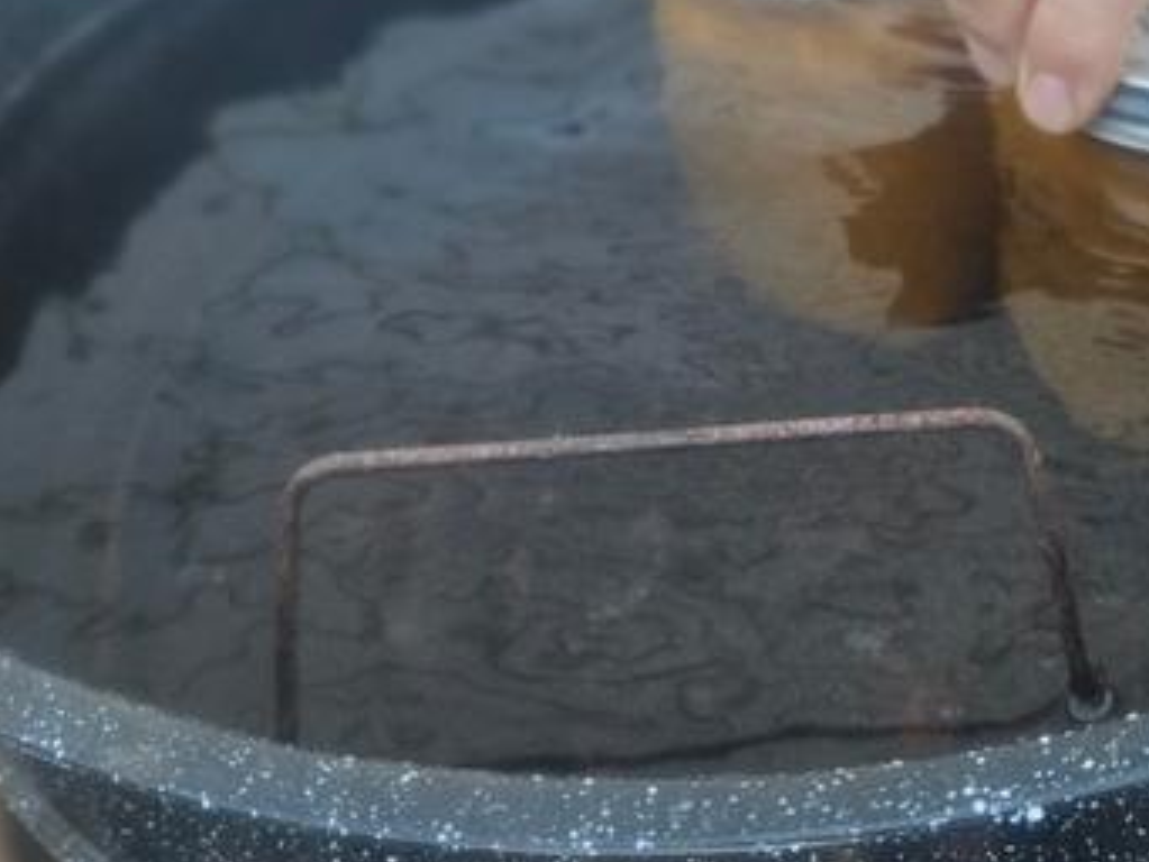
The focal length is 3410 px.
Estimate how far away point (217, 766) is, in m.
0.525
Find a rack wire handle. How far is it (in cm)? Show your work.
Pixel: (658, 442)
Edge pixels: (281, 523), (1056, 503)
Span in the image = √((1056 − 281)² + (523 − 503)²) = 775 px
Real span ≈ 13.2 cm
Distance = focal length × real span ÷ span in the image = 3410 × 13.2 ÷ 775 = 58.1 cm
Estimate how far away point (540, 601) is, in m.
0.616
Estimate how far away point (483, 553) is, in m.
0.623
